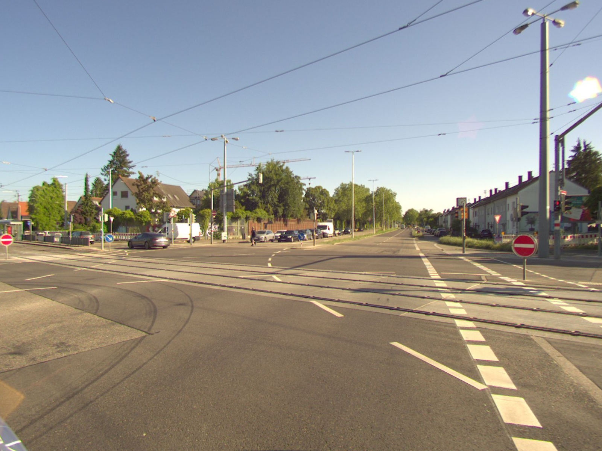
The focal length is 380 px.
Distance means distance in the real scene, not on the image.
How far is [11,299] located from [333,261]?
1301cm

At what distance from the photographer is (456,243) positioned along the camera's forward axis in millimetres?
42085

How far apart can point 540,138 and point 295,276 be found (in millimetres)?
16976

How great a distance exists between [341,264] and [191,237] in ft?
110

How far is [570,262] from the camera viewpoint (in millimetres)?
17558

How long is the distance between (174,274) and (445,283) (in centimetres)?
882

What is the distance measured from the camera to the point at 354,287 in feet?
31.5

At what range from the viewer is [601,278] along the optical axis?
37.4 feet

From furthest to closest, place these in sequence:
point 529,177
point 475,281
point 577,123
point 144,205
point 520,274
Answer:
point 529,177
point 144,205
point 577,123
point 520,274
point 475,281

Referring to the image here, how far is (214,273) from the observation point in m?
13.3

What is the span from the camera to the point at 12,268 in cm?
1624

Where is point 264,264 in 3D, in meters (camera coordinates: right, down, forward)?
(-1.71, 1.72, 17.20)

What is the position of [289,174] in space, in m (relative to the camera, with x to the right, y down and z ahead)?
(-2.36, -9.67, 73.56)

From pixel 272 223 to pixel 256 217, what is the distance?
9.42 ft

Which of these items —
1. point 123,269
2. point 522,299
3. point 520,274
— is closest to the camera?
point 522,299

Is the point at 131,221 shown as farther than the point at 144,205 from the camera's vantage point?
No

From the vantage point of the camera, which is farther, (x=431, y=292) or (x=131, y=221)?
(x=131, y=221)

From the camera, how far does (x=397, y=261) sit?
17.6 m

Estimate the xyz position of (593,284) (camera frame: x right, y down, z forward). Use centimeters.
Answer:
(729, 144, 982)

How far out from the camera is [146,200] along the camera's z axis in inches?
2245

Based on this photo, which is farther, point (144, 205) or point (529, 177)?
point (529, 177)

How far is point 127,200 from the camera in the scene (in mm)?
70524

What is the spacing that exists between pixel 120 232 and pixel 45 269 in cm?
3979
